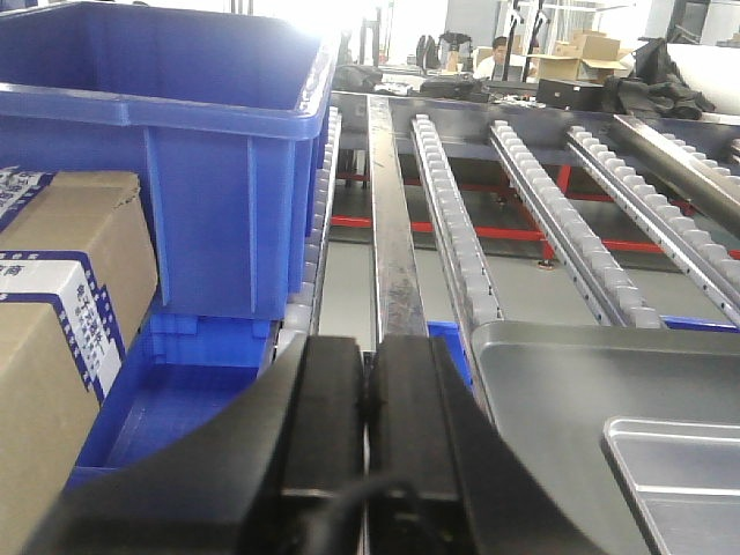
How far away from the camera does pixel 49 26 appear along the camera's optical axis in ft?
2.242

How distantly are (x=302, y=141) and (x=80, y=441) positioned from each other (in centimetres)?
23.1

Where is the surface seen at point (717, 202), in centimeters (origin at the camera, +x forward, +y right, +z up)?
(74.5, 46.9, 6.3)

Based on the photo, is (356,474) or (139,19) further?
(139,19)

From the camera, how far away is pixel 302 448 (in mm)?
82

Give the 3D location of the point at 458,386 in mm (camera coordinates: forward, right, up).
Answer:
(96, 17, -23)

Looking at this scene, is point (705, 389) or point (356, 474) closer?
point (356, 474)

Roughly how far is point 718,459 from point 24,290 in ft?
1.357

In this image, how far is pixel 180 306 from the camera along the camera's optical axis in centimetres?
46.0

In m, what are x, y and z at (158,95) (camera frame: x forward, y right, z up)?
(0.755, -0.261, 0.206)

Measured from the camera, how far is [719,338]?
46.6 centimetres

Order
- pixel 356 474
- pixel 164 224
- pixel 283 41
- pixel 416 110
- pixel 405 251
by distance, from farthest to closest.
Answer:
1. pixel 416 110
2. pixel 283 41
3. pixel 405 251
4. pixel 164 224
5. pixel 356 474

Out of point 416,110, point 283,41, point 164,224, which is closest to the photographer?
point 164,224

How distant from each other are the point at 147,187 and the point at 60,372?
0.149 metres

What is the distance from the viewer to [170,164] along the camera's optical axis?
392 millimetres

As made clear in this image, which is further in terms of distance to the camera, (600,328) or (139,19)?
(139,19)

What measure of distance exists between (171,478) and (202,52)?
76.7 cm

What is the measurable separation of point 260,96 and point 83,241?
49.0cm

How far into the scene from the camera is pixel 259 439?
0.077 metres

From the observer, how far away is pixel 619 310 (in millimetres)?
537

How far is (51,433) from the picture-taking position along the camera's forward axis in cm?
29.4

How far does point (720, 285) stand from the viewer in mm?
610

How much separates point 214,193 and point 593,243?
0.437 metres
